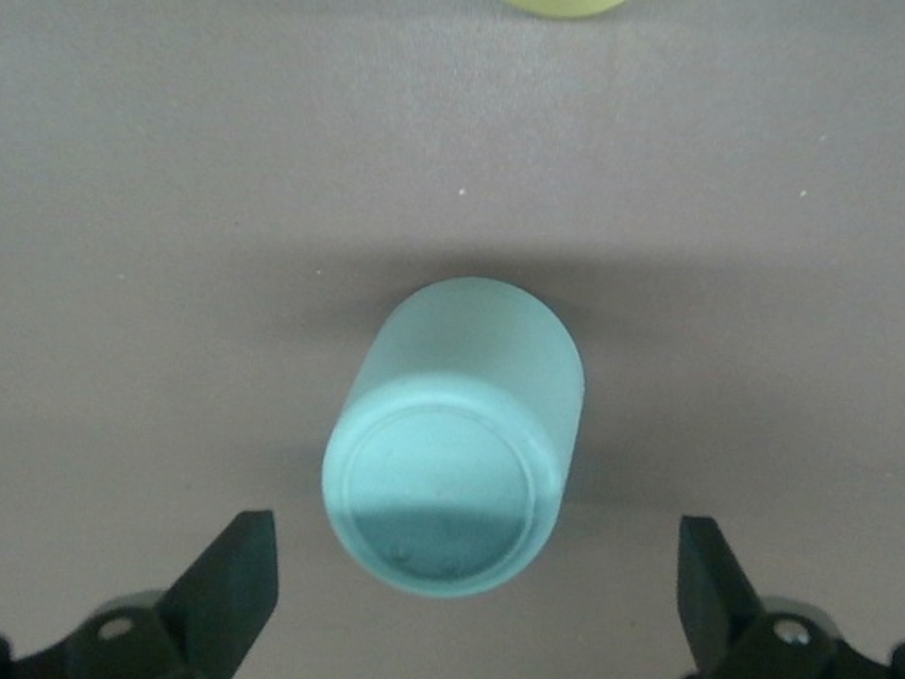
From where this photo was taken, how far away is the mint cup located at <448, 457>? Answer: 0.153 meters
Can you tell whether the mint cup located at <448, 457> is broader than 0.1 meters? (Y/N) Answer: N
